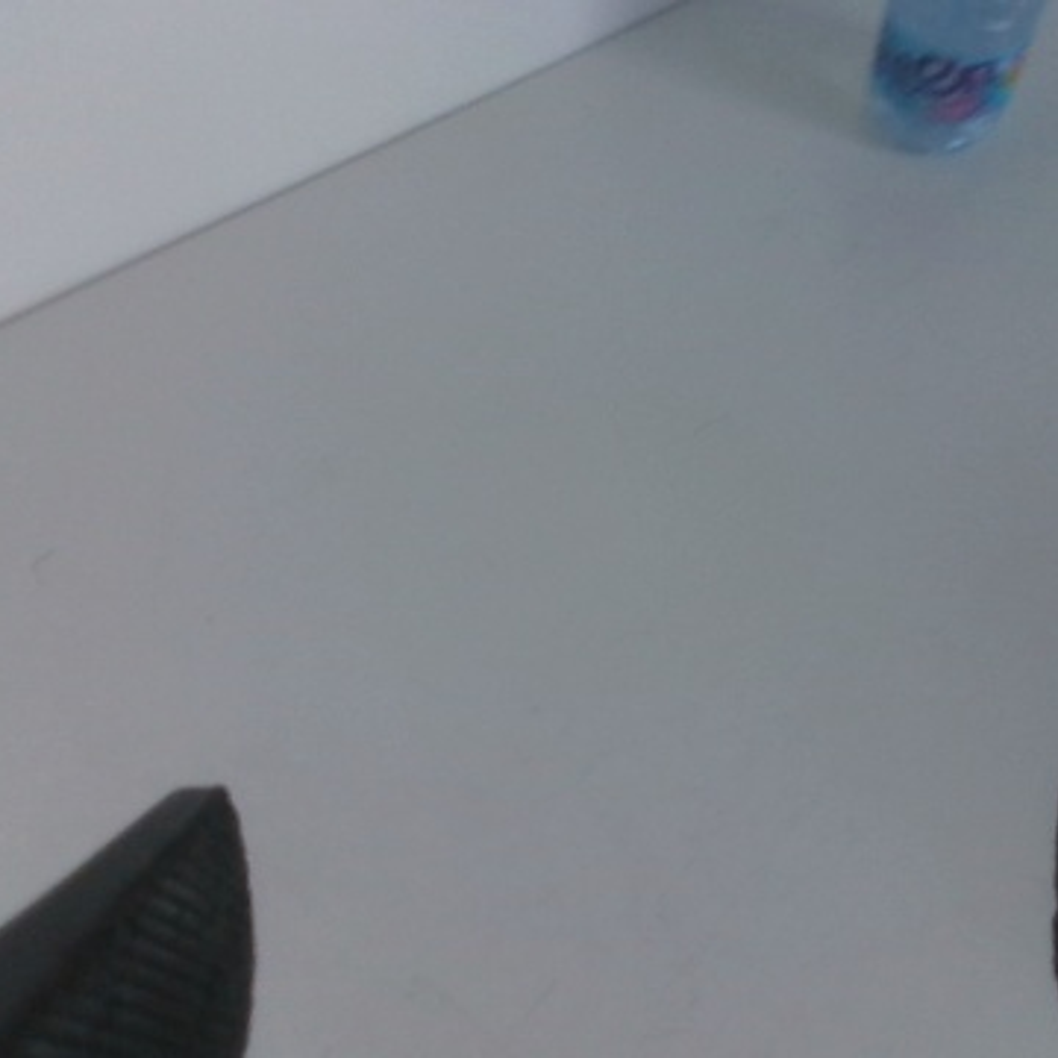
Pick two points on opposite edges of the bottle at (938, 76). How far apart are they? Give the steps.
Physical size ≈ 6.2 cm
Opposite edges: (874, 76), (1015, 76)
Size in pixels = 1015 − 874 = 141 px
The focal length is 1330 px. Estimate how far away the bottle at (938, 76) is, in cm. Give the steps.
Depth = focal length × physical size / size in pixels = 1330 × 6.2 / 141 = 58.5 cm
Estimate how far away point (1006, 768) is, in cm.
47.2
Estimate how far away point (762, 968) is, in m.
0.440
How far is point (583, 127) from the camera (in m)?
0.629
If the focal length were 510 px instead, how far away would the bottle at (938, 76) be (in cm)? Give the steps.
Depth = focal length × physical size / size in pixels = 510 × 6.2 / 141 = 22.4 cm
